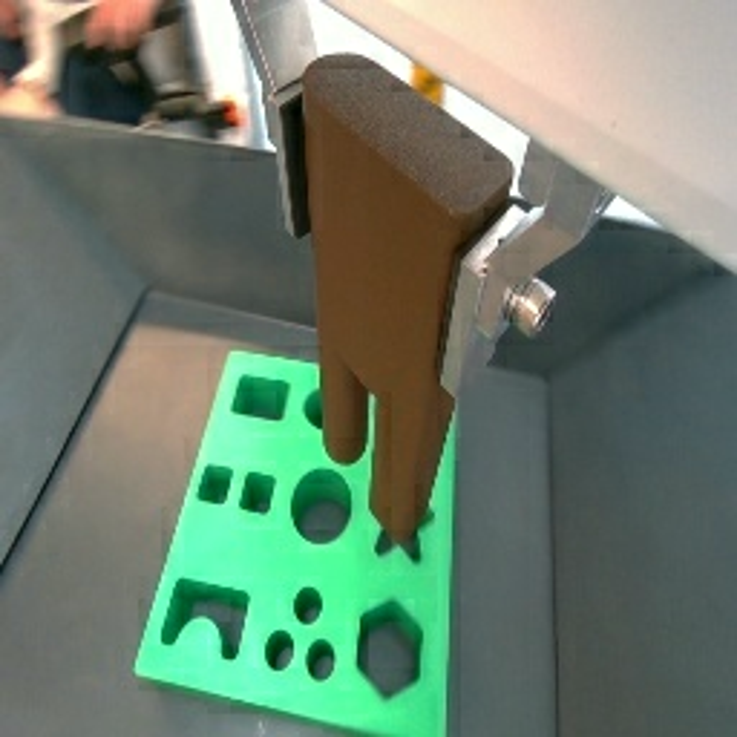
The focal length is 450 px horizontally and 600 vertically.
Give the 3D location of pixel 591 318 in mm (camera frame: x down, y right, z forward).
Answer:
(-39, 238, 459)

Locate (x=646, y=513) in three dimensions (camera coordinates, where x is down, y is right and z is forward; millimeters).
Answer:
(89, 234, 363)

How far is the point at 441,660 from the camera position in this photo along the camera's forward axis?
33.2 cm

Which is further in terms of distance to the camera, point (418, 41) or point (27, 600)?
point (27, 600)

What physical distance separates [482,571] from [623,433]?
16.0 centimetres

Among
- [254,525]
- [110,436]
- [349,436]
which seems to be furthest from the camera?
[110,436]

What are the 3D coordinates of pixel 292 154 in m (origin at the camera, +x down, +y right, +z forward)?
(-0.050, -0.021, 0.140)

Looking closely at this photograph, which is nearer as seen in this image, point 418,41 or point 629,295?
point 418,41

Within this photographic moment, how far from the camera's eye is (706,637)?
0.302m

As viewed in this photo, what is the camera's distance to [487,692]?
0.368 m

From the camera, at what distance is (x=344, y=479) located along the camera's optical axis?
39.9cm

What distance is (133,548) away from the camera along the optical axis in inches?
16.52

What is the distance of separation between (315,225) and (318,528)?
31.4cm

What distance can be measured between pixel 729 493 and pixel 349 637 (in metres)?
0.290

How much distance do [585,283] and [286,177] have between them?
1.275ft

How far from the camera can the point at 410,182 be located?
10.7 centimetres

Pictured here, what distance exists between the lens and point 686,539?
1.093ft

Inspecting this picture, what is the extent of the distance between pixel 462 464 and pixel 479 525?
5.0 centimetres

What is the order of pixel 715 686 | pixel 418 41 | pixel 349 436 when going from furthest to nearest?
pixel 715 686
pixel 349 436
pixel 418 41

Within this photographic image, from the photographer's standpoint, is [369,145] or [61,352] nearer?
[369,145]

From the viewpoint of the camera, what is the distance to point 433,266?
113 mm

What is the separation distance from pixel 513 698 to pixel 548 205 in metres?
0.368

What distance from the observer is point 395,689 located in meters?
0.365
